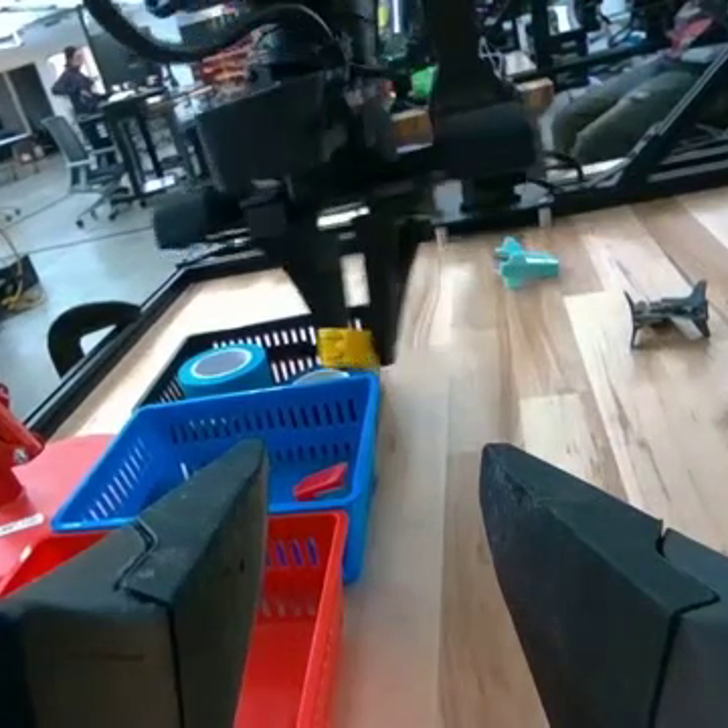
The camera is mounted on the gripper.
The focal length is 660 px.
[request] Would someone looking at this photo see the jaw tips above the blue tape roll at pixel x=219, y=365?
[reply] no
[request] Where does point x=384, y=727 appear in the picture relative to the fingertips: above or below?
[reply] below
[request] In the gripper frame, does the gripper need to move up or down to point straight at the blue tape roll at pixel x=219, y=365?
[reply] down
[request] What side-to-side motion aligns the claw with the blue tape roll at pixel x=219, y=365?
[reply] 8.1 cm to the left
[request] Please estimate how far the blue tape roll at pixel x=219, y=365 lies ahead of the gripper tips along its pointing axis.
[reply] 33.0 cm
